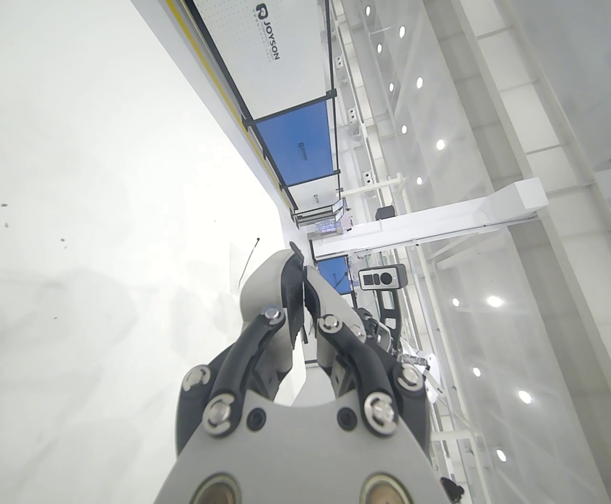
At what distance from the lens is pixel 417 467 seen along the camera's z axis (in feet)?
0.16

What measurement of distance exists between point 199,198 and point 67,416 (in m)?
0.25

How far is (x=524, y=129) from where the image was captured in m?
2.50

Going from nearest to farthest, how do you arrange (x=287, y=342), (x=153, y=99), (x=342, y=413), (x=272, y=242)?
1. (x=342, y=413)
2. (x=287, y=342)
3. (x=153, y=99)
4. (x=272, y=242)

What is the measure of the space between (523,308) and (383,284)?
3777 millimetres

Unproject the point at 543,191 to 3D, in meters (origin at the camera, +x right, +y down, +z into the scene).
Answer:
(2.701, -0.702, 2.332)

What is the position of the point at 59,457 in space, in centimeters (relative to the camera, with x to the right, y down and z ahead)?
(-13.5, 11.4, 12.0)

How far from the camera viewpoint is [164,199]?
0.23 metres

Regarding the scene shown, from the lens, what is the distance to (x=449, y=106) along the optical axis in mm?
3334

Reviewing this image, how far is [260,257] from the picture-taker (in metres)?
0.51

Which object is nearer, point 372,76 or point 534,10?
point 534,10

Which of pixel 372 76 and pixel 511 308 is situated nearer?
pixel 511 308

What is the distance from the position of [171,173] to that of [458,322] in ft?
16.00

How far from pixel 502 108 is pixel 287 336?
13.264 ft

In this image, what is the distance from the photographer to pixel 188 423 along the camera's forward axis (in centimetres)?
6.1

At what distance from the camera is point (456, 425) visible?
155.18 inches

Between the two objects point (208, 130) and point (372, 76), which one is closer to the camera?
point (208, 130)

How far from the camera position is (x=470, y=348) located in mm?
3642

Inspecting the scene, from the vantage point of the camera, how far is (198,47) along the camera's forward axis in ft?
4.47

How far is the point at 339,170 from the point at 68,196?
2722mm

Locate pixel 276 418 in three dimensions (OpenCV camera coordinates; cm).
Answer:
(-0.6, 4.5, 5.8)

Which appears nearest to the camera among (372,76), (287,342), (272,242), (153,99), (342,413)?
(342,413)

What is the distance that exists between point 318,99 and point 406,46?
371.1 centimetres
